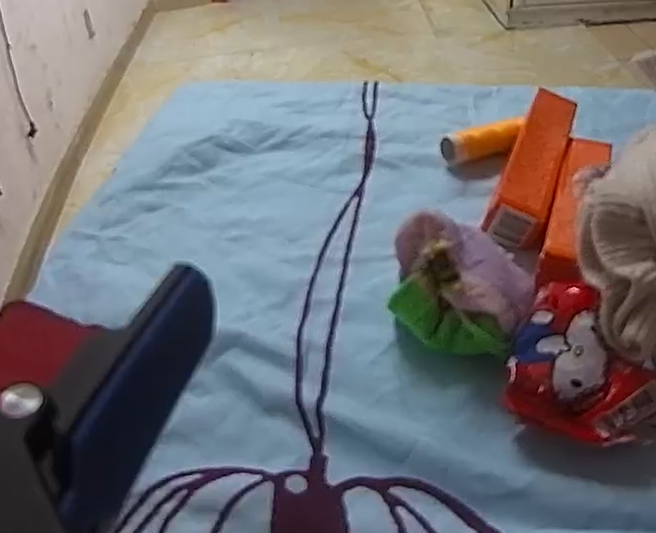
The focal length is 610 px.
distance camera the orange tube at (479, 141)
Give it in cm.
30.9 centimetres.
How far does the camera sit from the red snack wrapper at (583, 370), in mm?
186 millimetres.
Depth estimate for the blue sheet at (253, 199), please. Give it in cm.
31.6 centimetres.
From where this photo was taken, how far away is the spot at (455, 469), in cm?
19.6 centimetres.
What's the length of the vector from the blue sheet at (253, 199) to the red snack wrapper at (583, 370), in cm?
19.0 centimetres.
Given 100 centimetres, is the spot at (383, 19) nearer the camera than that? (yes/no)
No.
